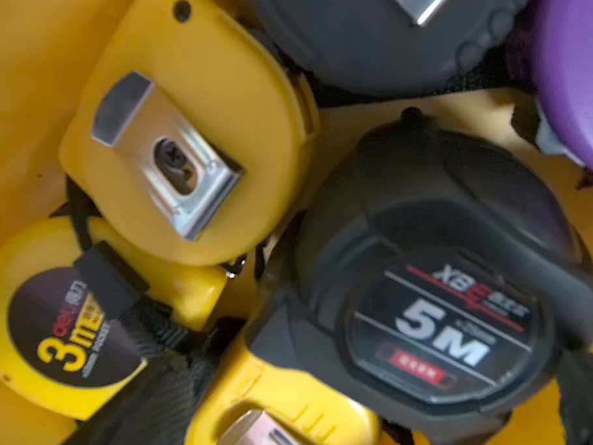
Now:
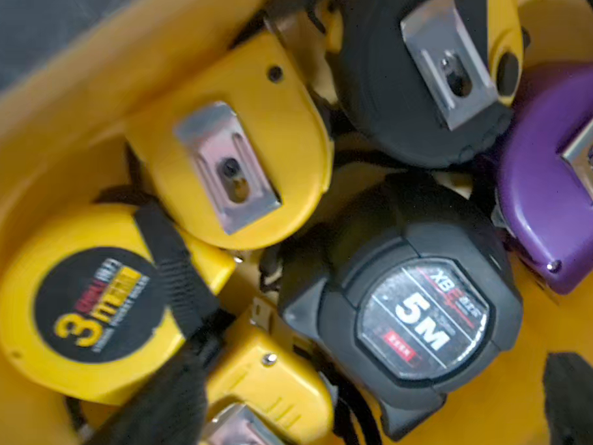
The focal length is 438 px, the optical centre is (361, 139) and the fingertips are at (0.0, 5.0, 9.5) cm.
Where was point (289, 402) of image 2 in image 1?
[318, 410]
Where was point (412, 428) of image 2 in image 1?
out of view
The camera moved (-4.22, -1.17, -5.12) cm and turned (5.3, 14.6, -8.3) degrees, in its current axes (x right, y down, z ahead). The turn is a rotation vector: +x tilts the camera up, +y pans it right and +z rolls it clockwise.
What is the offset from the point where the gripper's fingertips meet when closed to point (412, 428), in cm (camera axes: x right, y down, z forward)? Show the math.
Match in image 1: out of view, so can't triangulate
Depth ≈ 15.6 cm
Right of the camera ≈ 1.8 cm
Down from the camera ≈ 9.7 cm
From the fingertips = (right, down, depth) - fingertips = (1.8, 9.7, 15.6) - (0.0, 5.0, 9.5) = (1.8, 4.7, 6.1) cm
Would the fingertips close on that exact spot? no
